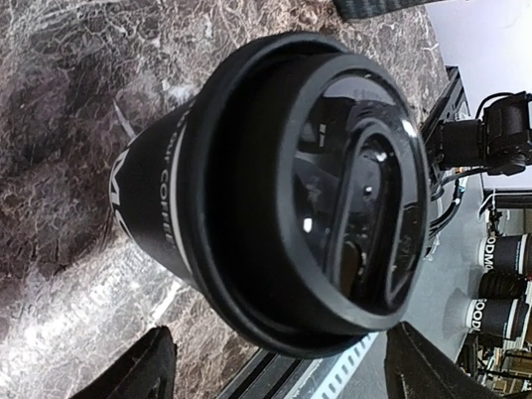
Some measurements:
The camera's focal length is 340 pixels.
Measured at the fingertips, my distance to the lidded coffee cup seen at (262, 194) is 5.9 centimeters.
